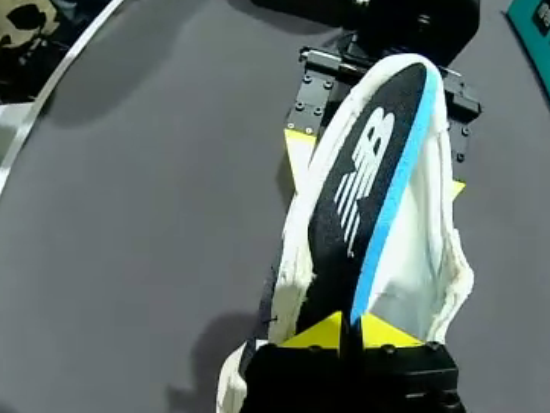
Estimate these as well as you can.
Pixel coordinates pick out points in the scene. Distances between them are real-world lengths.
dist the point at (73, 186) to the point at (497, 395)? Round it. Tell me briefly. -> Around 38 centimeters.
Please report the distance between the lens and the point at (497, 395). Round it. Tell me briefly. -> Around 16 centimeters.
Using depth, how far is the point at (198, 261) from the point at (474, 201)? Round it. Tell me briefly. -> Estimated: 22 centimeters.
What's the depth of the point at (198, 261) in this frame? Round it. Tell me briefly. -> Roughly 22 centimeters.
